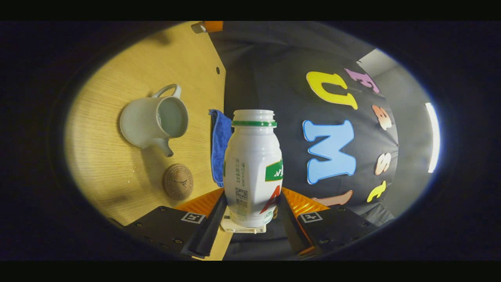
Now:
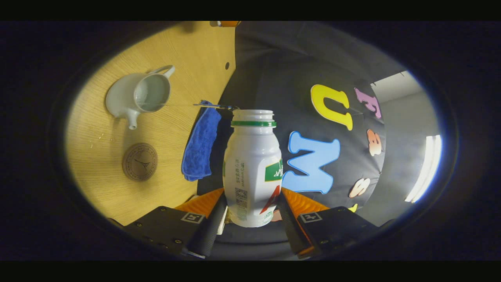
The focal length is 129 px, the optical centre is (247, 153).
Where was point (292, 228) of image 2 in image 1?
on the gripper
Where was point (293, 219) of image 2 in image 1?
on the gripper
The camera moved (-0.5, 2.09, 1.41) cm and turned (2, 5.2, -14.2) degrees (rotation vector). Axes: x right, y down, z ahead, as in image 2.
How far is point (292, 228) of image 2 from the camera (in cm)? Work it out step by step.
In image 1: it moves with the camera, so can't triangulate
Depth ≈ 7.4 cm
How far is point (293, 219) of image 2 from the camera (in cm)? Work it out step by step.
In image 1: it moves with the camera, so can't triangulate
Depth ≈ 8.0 cm
